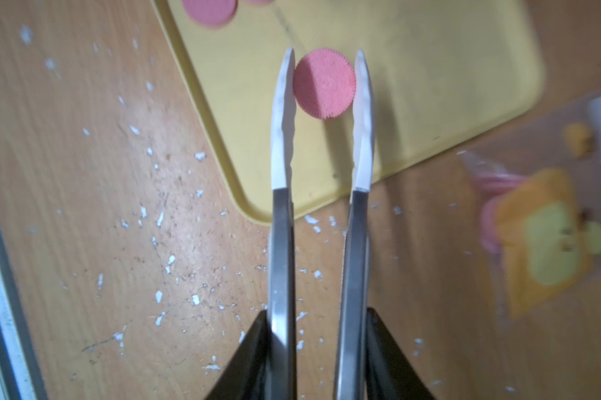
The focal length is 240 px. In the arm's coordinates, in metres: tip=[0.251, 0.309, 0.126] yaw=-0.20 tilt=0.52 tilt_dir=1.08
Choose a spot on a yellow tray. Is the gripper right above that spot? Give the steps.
Yellow tray: at (444, 34)
Going straight down, the gripper lands at: (291, 252)
Offset right in the image ≈ 0.145 m
Offset up in the image ≈ 0.194 m
Image right, in the arm's axes = (cos(yaw), sin(yaw)) = (cos(-0.20), sin(-0.20)) = (0.980, -0.199)
Image up, in the arm's axes = (-sin(yaw), cos(yaw)) = (0.199, 0.980)
Move = offset right × image right + offset up × image up = 0.145 × (0.980, -0.199) + 0.194 × (0.199, 0.980) = (0.181, 0.161) m
New position = tip + move = (0.251, 0.309) + (0.181, 0.161) = (0.432, 0.470) m
Distance to move = √(0.181² + 0.161²) = 0.242 m
Lined up (within 0.02 m)? 0.242 ≥ 0.02, so no
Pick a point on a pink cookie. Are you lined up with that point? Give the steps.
Pink cookie: at (324, 78)
Going straight down, the gripper lands at: (291, 252)
Offset right in the image ≈ 0.012 m
Offset up in the image ≈ 0.108 m
Image right, in the arm's axes = (cos(yaw), sin(yaw)) = (cos(-0.20), sin(-0.20)) = (0.980, -0.199)
Image up, in the arm's axes = (-sin(yaw), cos(yaw)) = (0.199, 0.980)
Move = offset right × image right + offset up × image up = 0.012 × (0.980, -0.199) + 0.108 × (0.199, 0.980) = (0.033, 0.103) m
New position = tip + move = (0.251, 0.309) + (0.033, 0.103) = (0.284, 0.412) m
Distance to move = √(0.033² + 0.103²) = 0.108 m
Lined up (within 0.02 m)? 0.108 ≥ 0.02, so no
